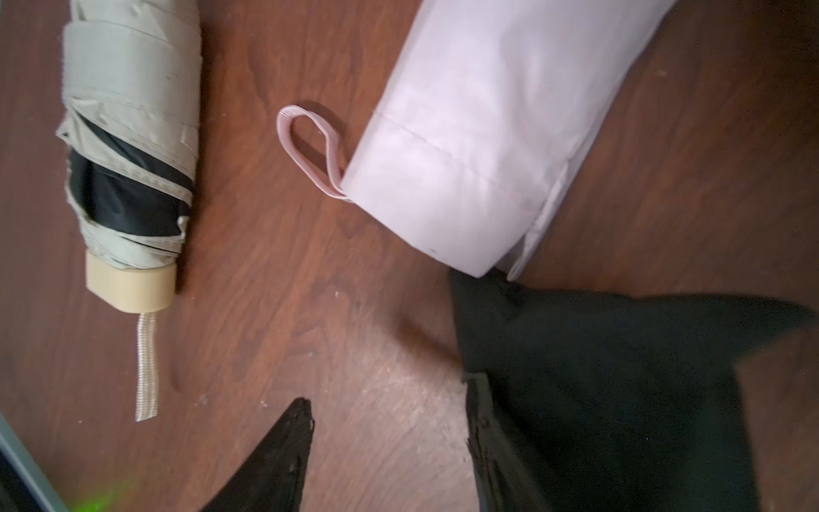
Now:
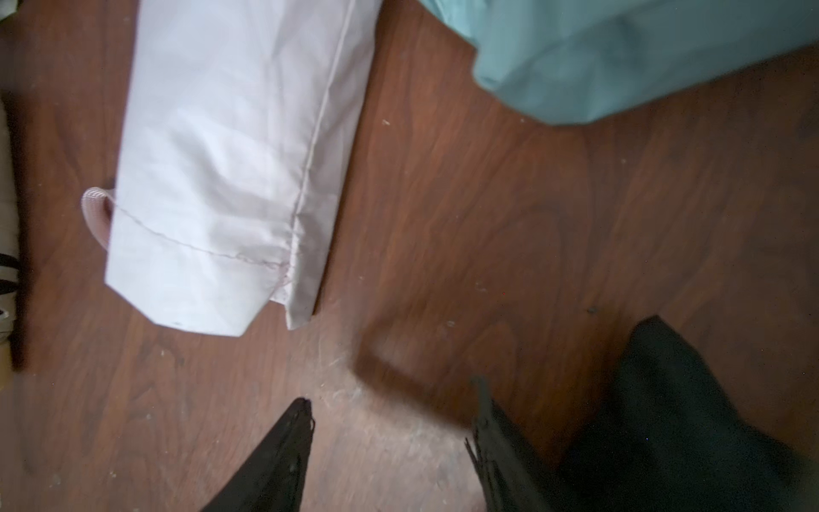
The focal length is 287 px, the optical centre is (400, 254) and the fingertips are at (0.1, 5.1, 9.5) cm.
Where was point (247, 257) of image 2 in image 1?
[518, 194]
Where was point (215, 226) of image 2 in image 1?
[507, 154]
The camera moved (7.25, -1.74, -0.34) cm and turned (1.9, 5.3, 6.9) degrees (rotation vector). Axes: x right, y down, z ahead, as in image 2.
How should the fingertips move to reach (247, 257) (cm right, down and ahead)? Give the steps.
Same point in image 1: (518, 194)
Lens distortion: small
With the camera's turn undone = (518, 194) rotated by (-1.9, -5.3, -6.9) degrees = (480, 194)
Parallax in x = 480 - 247 = 233 px
Pixels from centre = 480 - 400 = 80 px
Depth = (focal length * move right - pixels from centre * move ahead) / parallax = (287 * 7.25 - 80 * (-0.34)) / 233 = (2080.75 - (-27.2)) / 233 = 2107.95 / 233 = 9.0 cm
Right of the camera = (x - centre x) * depth / focal length = (247 - 400) * 9.0 / 287 = -4.8 cm
Down from the camera = (y - centre y) * depth / focal length = (257 - 254) * 9.0 / 287 = 0.1 cm
Offset = (right, down, depth) - fingertips = (-4.8, 0.1, 9.0) - (0.1, 5.1, 9.5) = (-4.9, -5.0, -0.5) cm
Between the fingers? no
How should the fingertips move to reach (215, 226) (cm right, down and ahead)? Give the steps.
Same point in image 1: (507, 154)
Lens distortion: small
With the camera's turn undone = (507, 154) rotated by (-1.9, -5.3, -6.9) degrees = (465, 157)
Parallax in x = 465 - 215 = 250 px
Pixels from centre = 465 - 400 = 65 px
Depth = (focal length * move right - pixels from centre * move ahead) / parallax = (287 * 7.25 - 65 * (-0.34)) / 250 = (2080.75 - (-22.1)) / 250 = 2102.85 / 250 = 8.4 cm
Right of the camera = (x - centre x) * depth / focal length = (215 - 400) * 8.4 / 287 = -5.4 cm
Down from the camera = (y - centre y) * depth / focal length = (226 - 254) * 8.4 / 287 = -0.8 cm
Offset = (right, down, depth) - fingertips = (-5.4, -0.8, 8.4) - (0.1, 5.1, 9.5) = (-5.5, -5.9, -1.1) cm
Between the fingers? no
